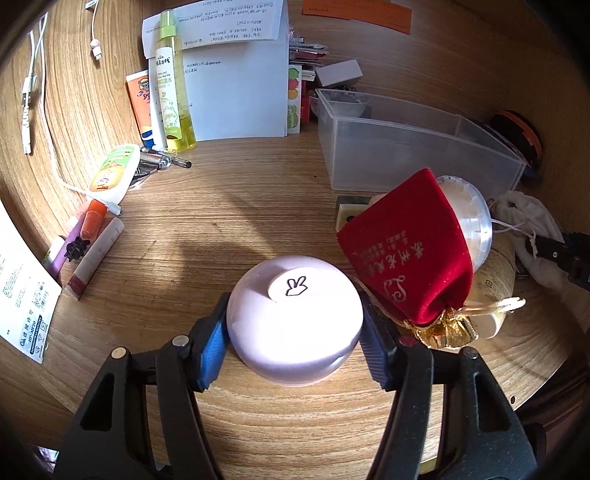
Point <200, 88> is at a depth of 249 millimeters.
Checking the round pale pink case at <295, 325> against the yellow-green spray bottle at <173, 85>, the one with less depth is the round pale pink case.
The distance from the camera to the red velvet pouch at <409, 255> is 92 millimeters.
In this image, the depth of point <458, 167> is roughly 178 millimeters.
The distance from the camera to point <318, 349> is 75 millimeters.
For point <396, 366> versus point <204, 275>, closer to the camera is point <396, 366>.
